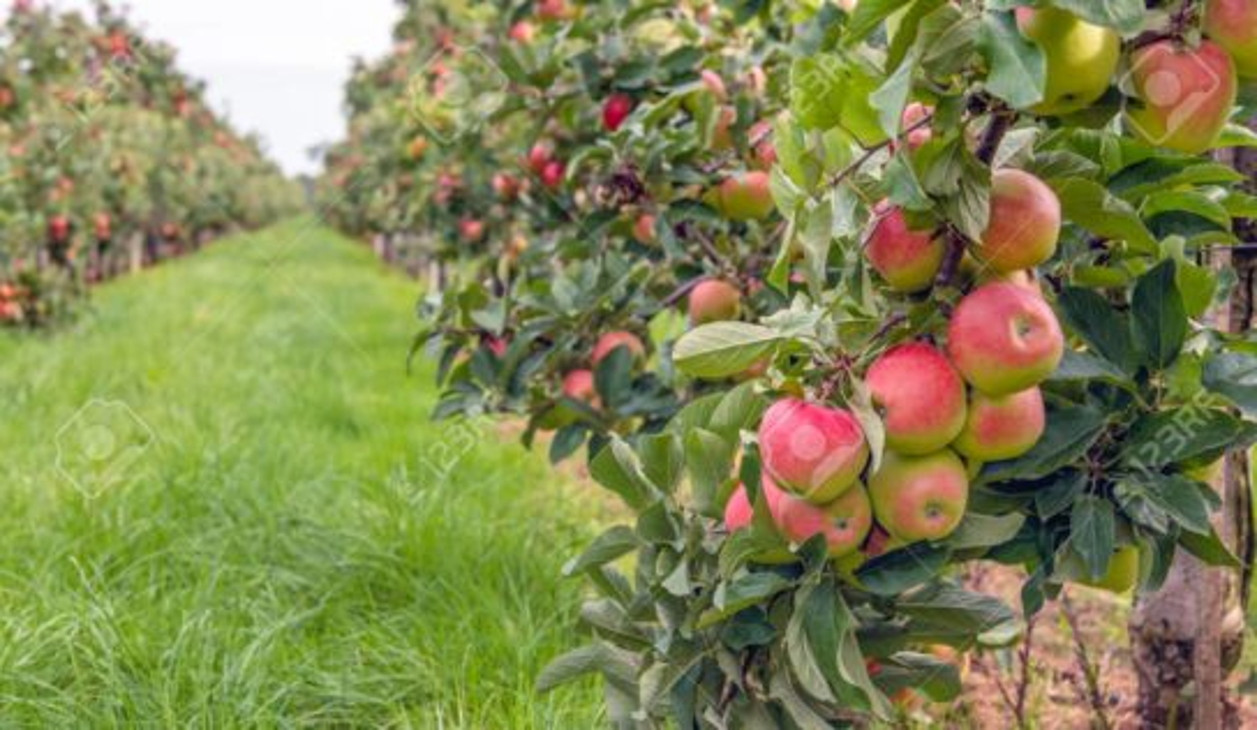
[request] Estimate the ripe apple cluster at <923, 391>'s real width, not how big it looks in the image. Reply in plain English.
[reply] About 22.4 centimeters.
[request] Would the red apple at <1003, 338> make it through a 5 centimeters-wide passage?
[reply] Nope.
[request] please estimate depth for the ripe apple cluster at <923, 391>
Reply in plain English.
[reply] Roughly 110.7 centimeters.
